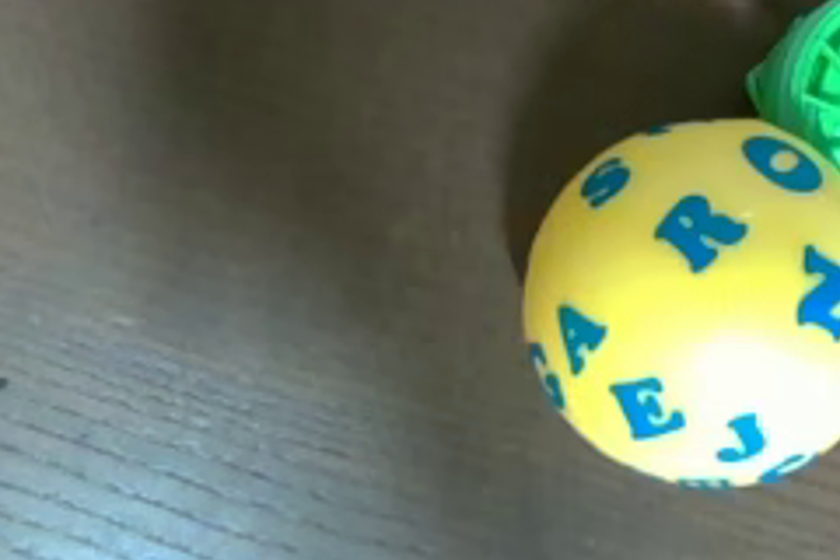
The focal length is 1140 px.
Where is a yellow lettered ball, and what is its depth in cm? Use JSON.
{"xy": [708, 264], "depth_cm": 18.1}
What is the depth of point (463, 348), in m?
0.24
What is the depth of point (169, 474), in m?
0.23
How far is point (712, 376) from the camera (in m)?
0.18
